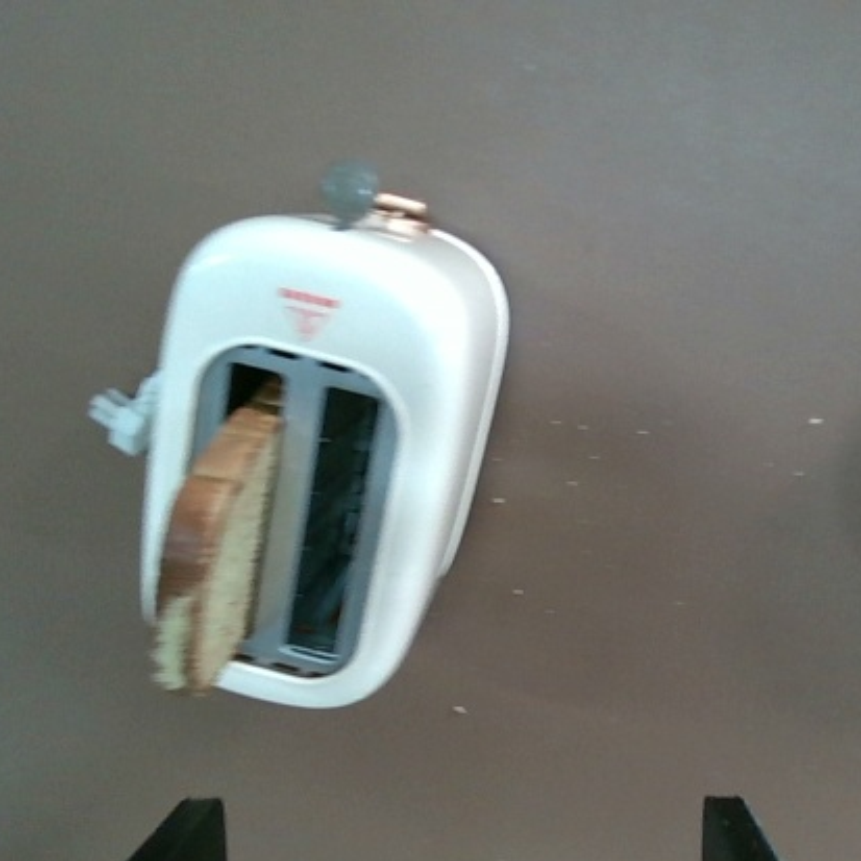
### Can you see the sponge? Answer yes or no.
no

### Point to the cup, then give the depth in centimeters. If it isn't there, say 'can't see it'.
can't see it

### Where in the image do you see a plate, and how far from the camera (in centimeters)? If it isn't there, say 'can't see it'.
can't see it

